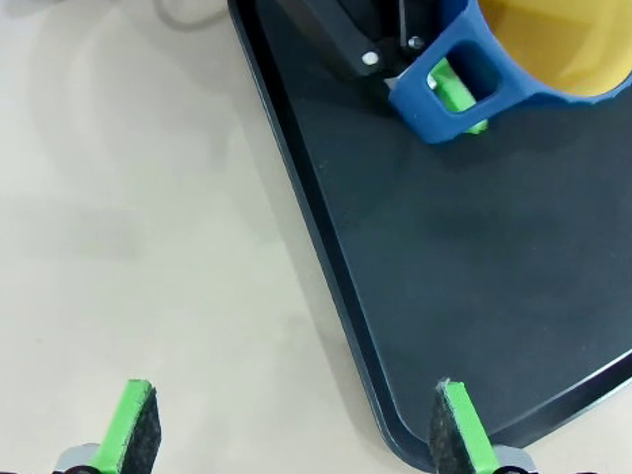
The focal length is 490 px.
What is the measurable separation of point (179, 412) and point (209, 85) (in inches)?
7.03

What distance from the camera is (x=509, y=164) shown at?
266 mm

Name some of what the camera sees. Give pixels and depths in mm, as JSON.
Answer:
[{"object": "mug", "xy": [552, 11], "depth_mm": 190}, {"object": "long tray", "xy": [512, 324], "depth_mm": 273}]

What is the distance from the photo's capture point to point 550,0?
188mm

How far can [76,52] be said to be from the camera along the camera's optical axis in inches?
9.15

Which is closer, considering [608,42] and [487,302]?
[608,42]

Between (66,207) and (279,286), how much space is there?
123 millimetres

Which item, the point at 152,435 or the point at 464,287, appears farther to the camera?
the point at 464,287

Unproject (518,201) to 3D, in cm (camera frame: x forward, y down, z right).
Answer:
(26.8, -2.1, 11.8)

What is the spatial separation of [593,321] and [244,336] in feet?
0.729

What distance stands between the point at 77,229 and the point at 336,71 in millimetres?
160

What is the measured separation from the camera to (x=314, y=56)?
247 mm

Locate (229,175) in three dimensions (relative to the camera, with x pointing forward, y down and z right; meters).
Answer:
(0.249, -0.032, -0.045)

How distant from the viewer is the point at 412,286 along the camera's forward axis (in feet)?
0.861

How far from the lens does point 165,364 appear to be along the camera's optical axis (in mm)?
251

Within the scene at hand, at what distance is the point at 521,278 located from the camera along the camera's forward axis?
0.891 ft

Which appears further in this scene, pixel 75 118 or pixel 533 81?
pixel 75 118

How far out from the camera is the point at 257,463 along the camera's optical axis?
26.1cm
